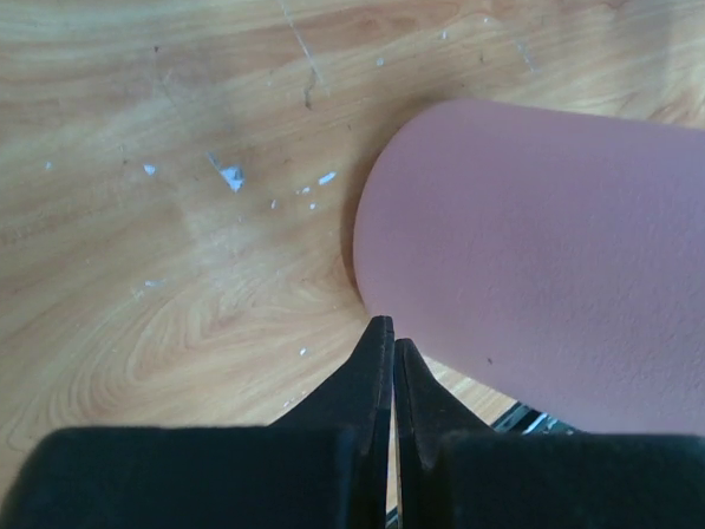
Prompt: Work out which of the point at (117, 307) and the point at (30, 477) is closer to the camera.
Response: the point at (30, 477)

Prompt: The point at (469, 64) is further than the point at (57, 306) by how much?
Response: approximately 8 cm

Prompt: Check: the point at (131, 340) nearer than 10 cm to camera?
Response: no

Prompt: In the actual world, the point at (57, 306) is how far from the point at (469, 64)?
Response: approximately 20 cm

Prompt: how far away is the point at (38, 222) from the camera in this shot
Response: approximately 16 cm

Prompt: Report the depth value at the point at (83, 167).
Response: approximately 16 cm

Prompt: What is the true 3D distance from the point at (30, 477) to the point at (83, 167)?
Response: approximately 15 cm

